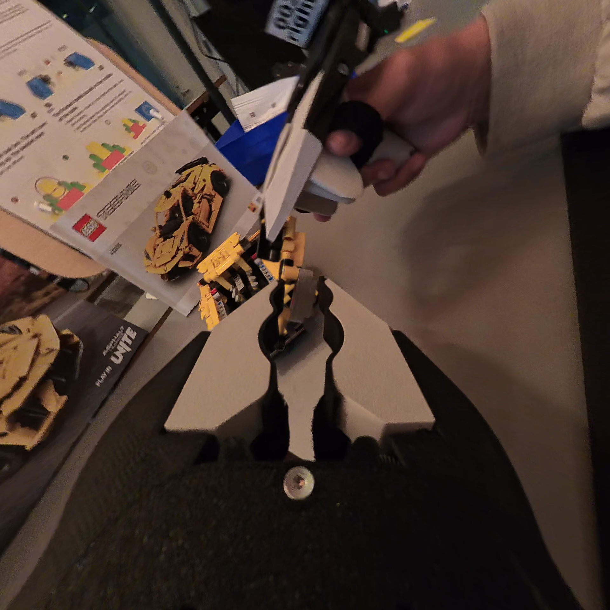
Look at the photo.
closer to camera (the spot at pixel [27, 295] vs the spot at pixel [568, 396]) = The spot at pixel [568, 396]
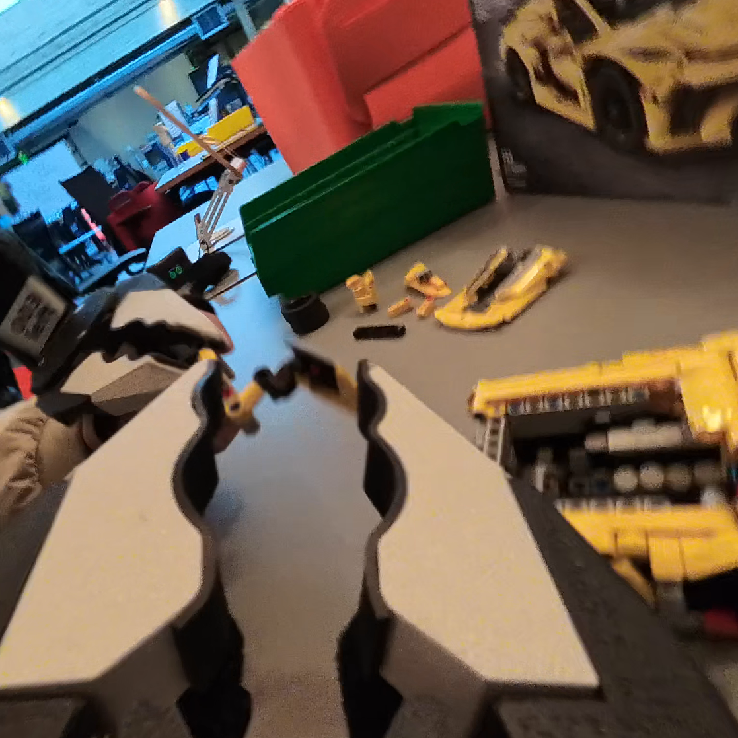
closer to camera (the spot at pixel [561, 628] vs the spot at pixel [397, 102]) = The spot at pixel [561, 628]
